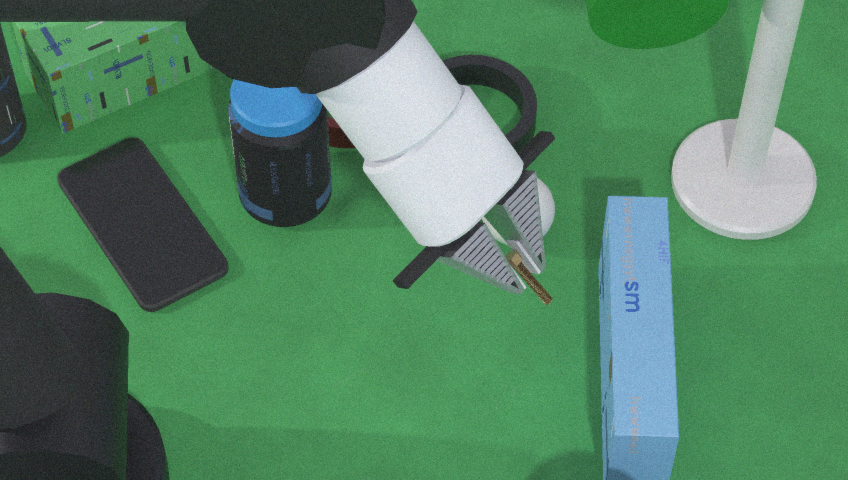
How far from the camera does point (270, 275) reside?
139.0cm

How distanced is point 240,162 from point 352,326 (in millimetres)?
140

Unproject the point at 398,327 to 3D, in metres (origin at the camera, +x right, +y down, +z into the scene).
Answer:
(-0.018, 0.062, 1.365)

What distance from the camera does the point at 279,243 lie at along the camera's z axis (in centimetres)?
140.6

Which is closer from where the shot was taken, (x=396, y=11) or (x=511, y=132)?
(x=396, y=11)

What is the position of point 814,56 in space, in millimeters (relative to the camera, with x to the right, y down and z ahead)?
(305, -143, 1510)

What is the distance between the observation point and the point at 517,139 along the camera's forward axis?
56.36 inches

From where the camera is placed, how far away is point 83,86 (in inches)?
56.54

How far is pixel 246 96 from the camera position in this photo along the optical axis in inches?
52.34

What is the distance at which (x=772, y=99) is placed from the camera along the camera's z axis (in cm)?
133.9

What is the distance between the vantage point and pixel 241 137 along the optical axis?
1337 mm

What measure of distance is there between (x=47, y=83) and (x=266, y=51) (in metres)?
0.452

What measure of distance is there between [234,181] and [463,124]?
40.6cm

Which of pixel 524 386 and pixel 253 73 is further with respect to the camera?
pixel 524 386

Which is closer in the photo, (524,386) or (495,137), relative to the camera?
(495,137)

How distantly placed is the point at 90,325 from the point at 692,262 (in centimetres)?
44.9

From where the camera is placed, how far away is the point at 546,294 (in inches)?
44.46

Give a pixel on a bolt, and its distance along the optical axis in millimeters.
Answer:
[526, 274], 1121 millimeters
